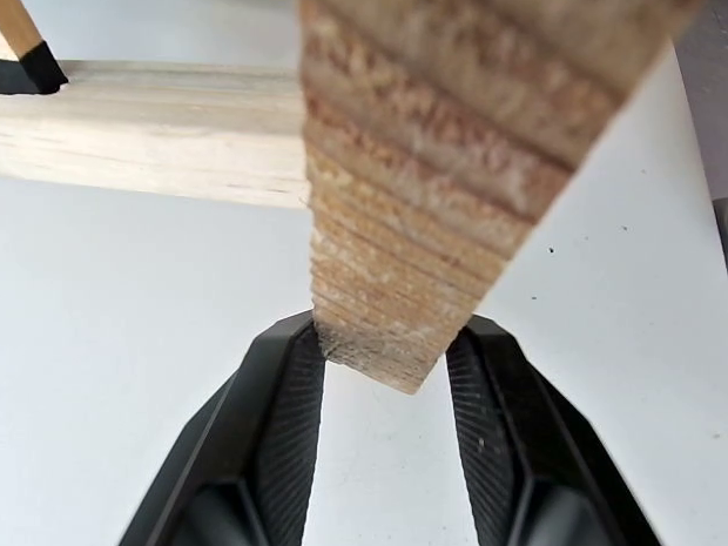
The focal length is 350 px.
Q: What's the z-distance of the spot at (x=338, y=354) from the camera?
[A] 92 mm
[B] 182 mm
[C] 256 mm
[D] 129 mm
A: A
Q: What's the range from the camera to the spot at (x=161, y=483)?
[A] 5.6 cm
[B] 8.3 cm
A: A
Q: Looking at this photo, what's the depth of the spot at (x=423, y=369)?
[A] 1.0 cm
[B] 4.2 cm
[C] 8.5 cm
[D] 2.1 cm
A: C
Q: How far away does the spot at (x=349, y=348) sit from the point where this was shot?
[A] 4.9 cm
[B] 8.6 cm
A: B
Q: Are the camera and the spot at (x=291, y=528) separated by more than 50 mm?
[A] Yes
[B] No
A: A
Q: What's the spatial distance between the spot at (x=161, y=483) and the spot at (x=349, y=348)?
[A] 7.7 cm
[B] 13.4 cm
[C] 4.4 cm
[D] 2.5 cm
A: C
